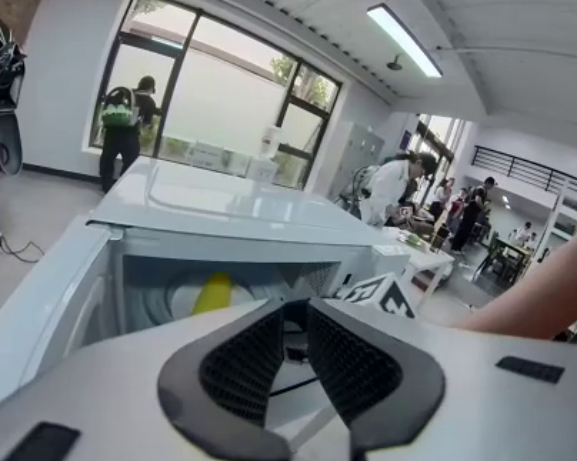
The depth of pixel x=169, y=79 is 2307 mm.
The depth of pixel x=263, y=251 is 242 mm.
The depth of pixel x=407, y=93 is 3274 mm.
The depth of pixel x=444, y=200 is 4865 mm.
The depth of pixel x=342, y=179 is 3469 mm.
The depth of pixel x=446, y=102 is 2740 mm.
